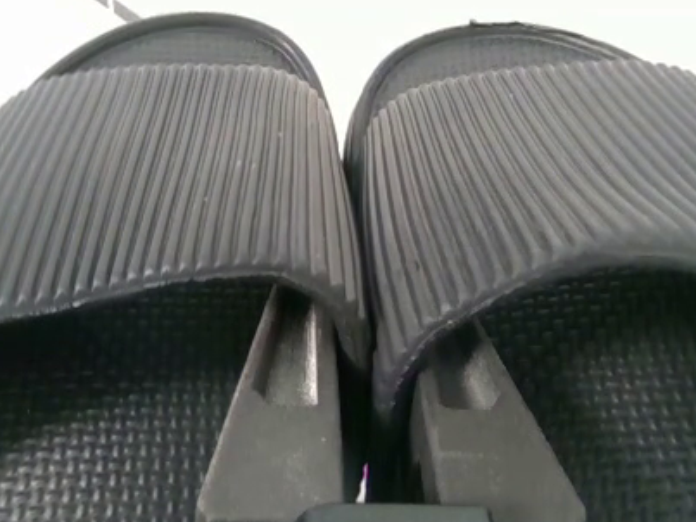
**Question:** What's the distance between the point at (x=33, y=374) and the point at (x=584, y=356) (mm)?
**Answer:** 98 mm

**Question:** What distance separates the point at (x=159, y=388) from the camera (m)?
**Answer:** 0.097 m

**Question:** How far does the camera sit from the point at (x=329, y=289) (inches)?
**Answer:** 2.7 in

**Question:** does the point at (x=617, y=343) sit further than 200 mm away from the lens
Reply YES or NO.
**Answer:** NO

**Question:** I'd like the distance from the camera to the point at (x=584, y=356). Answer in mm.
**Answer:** 103 mm

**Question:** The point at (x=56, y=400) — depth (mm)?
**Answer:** 94 mm

